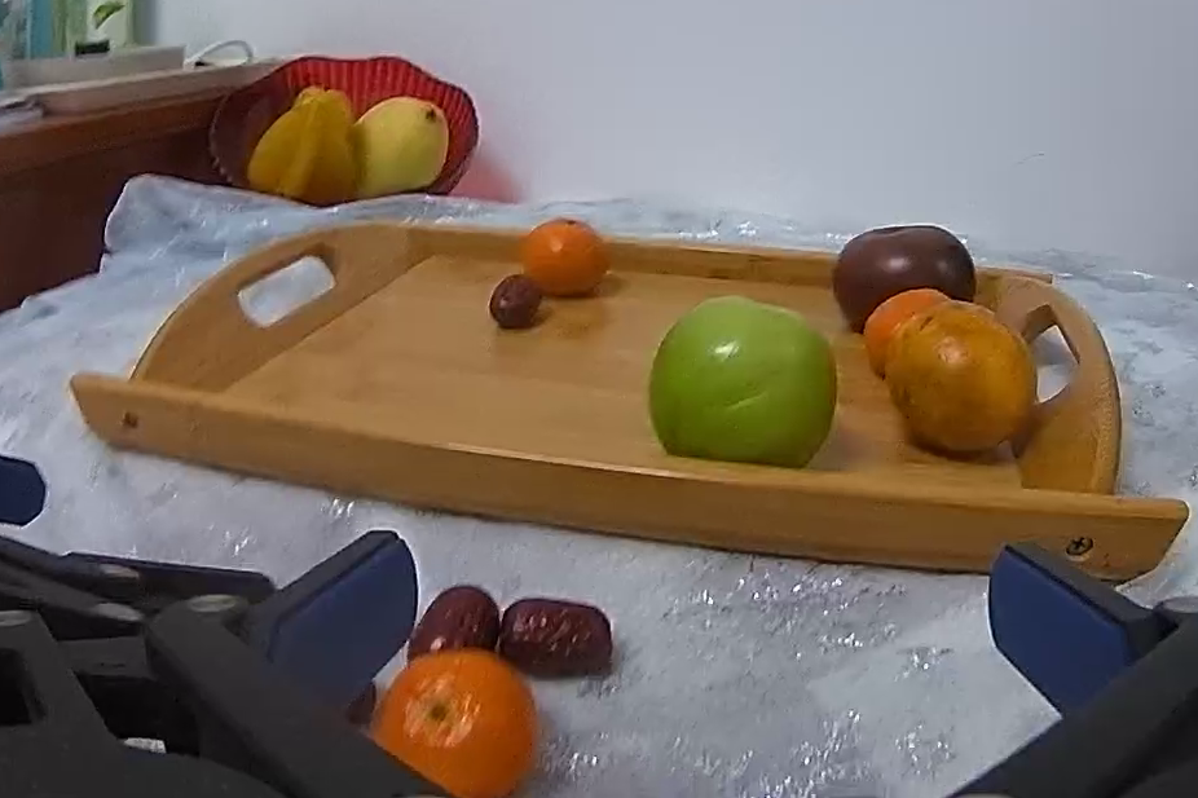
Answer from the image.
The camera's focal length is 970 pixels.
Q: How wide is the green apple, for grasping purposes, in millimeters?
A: 57 mm
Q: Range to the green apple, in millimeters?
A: 279 mm
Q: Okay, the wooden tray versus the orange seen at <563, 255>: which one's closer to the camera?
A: the wooden tray
